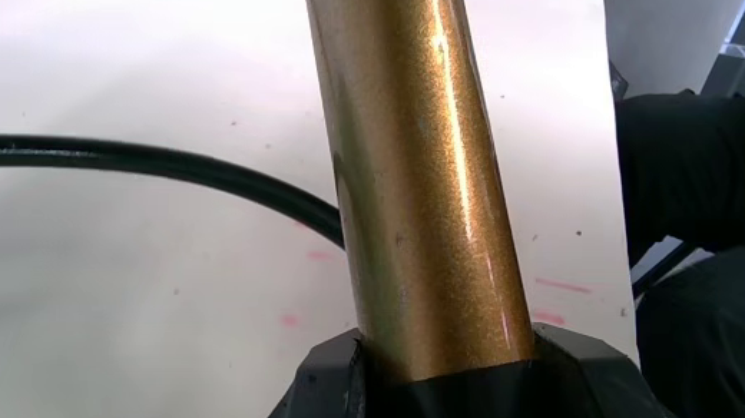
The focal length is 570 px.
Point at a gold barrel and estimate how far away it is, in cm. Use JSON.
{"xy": [433, 262], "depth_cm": 8.2}
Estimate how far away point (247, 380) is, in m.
0.164
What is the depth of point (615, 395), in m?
0.068
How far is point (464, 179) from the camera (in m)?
0.084
